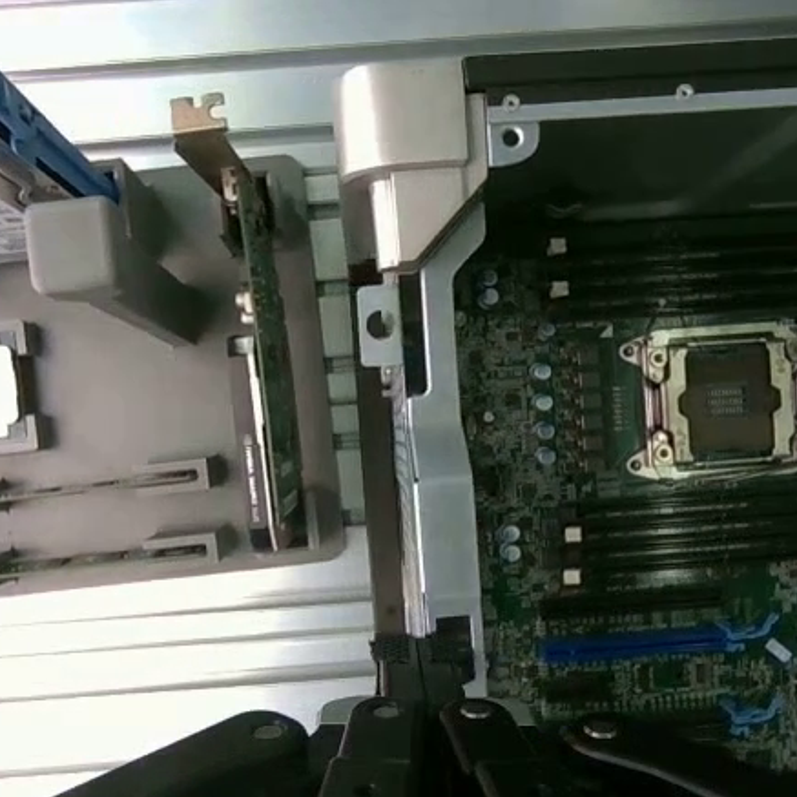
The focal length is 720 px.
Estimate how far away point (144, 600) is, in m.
0.371
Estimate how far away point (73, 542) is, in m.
0.363
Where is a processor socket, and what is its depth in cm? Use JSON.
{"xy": [728, 403], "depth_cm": 35.3}
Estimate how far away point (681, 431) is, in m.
0.351
